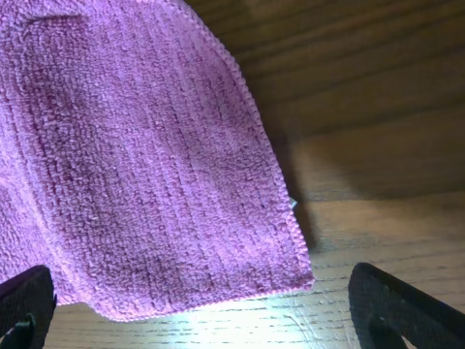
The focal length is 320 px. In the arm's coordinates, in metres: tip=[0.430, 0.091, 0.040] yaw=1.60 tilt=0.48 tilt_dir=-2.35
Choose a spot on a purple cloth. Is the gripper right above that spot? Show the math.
Purple cloth: at (84, 164)
Going straight down, the gripper lands at: (228, 248)
Gap right in the image: about -0.064 m
Gap up in the image: about 0.035 m
Image right, in the arm's axes = (cos(yaw), sin(yaw)) = (cos(1.60), sin(1.60)) = (-0.029, 1.000)
Image up, in the arm's axes = (-sin(yaw), cos(yaw)) = (-1.000, -0.029)
Move = gap right * image right + gap up * image up = -0.064 * (-0.029, 1.000) + 0.035 * (-1.000, -0.029) = (-0.033, -0.065) m
Target = tip + move = (0.430, 0.091) + (-0.033, -0.065) = (0.397, 0.026) m
Distance to move = sqrt((-0.033)^2 + (-0.065)^2) = 0.073 m
Lined up (within 0.02 m)? 0.073 >= 0.02, so no
